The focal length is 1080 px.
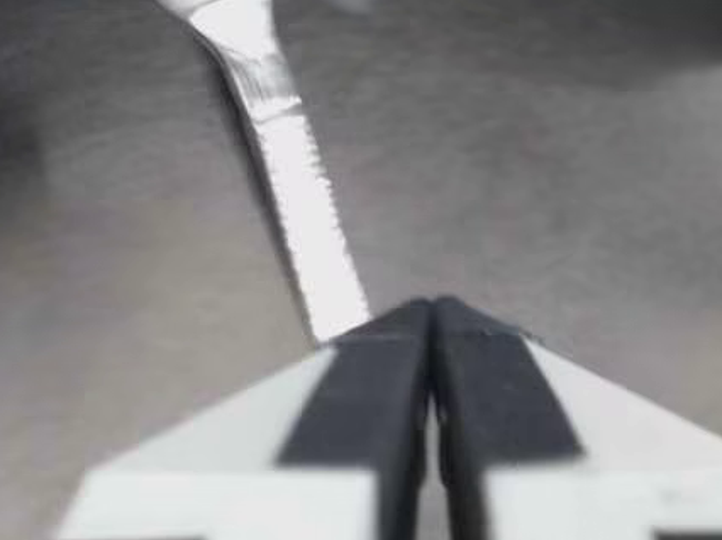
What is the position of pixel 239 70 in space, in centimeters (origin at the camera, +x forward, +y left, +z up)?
(23.8, 2.6, 4.3)

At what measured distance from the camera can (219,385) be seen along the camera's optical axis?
0.819 ft

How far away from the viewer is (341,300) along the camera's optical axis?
0.26 m

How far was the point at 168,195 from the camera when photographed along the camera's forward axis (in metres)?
0.24

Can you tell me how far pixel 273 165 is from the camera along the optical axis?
245 mm

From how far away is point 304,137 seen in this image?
0.25 metres

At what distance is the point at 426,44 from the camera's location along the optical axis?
257mm

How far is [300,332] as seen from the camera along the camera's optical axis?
258 millimetres

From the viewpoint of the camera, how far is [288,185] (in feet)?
0.81

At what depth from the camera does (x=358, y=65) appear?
0.825ft
